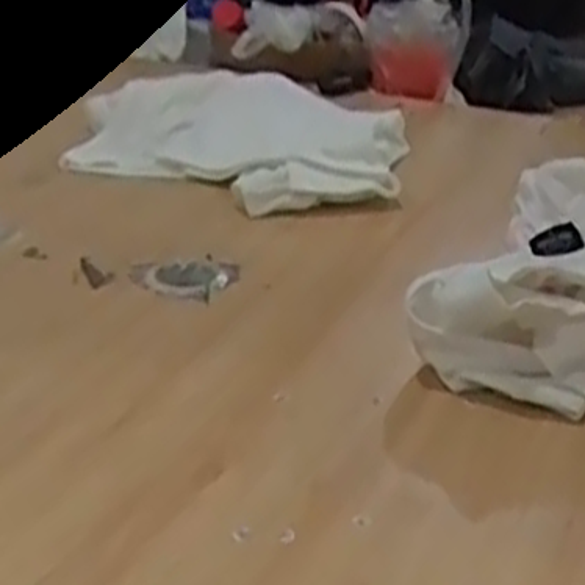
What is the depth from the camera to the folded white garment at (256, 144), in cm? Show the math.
Edge pixels: (86, 102), (399, 182)
True span across the view ≈ 35.1 cm
Span in the image = √((399 − 86)² + (182 − 102)²) = 323 px
Focal length ≈ 1090 px
Depth = focal length × true span / span in the image = 1090 × 35.1 / 323 = 118.4 cm
